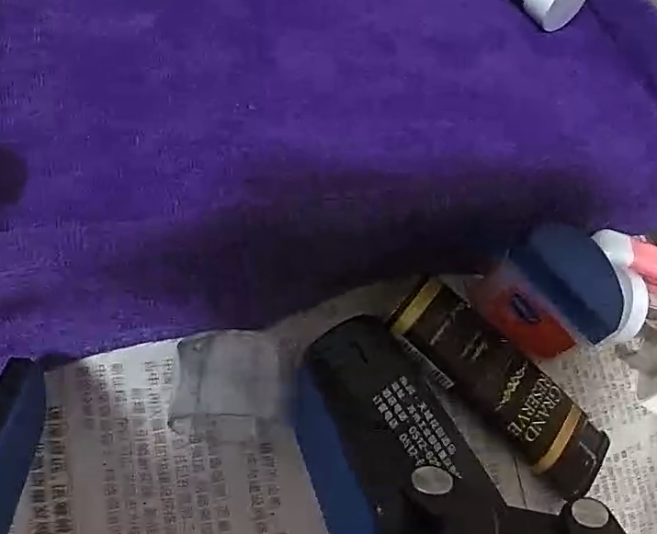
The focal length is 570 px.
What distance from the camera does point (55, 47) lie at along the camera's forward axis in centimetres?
15.4

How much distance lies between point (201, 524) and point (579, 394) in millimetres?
116

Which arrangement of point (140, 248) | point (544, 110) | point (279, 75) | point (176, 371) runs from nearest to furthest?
point (140, 248) → point (176, 371) → point (279, 75) → point (544, 110)

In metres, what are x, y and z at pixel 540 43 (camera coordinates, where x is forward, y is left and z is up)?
(0.234, -0.104, 0.097)

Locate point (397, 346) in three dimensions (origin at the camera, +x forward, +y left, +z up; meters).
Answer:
(0.138, -0.018, -0.020)

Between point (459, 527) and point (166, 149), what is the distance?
12.1 cm

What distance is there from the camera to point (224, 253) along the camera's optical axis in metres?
0.108

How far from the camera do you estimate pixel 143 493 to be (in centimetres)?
11.2

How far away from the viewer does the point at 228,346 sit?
131mm

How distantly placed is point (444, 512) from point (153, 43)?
0.518ft

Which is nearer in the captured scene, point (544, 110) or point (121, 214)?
point (121, 214)

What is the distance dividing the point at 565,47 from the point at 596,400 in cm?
16.4

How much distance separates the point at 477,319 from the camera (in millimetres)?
147

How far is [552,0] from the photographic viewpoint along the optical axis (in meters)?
0.219

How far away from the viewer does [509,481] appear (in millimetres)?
141

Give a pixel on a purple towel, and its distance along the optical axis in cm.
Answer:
(269, 105), 16.7 cm

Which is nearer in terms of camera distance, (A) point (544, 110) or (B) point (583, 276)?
(B) point (583, 276)

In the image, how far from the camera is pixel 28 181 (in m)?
0.131
